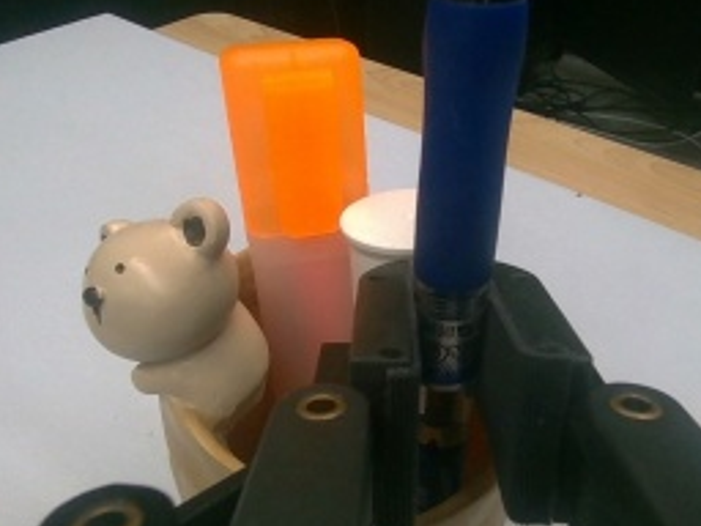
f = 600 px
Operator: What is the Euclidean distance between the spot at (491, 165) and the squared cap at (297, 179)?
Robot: 5.4 cm
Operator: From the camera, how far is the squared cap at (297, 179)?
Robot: 11.3 cm
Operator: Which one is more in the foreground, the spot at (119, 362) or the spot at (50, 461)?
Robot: the spot at (50, 461)
